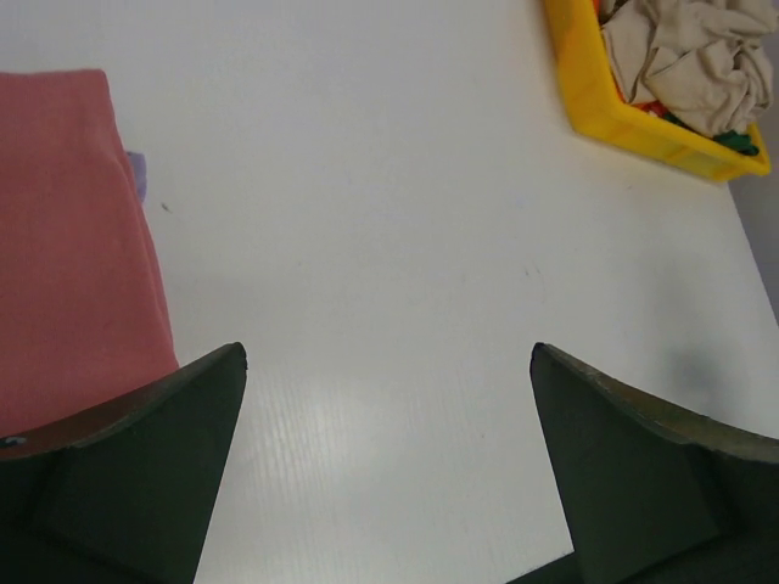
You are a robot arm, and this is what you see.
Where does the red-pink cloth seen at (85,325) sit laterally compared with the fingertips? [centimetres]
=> 14.0 centimetres left
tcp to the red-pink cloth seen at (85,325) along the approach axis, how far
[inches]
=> 2.0 inches
